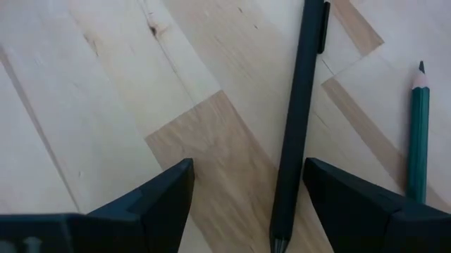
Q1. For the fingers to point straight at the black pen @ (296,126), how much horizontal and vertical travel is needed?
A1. right 20 mm, up 22 mm

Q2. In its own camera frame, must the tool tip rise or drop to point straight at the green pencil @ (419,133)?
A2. up

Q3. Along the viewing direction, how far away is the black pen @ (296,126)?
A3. 101 mm

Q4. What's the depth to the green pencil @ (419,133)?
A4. 100 mm

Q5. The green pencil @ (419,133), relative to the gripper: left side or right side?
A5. right

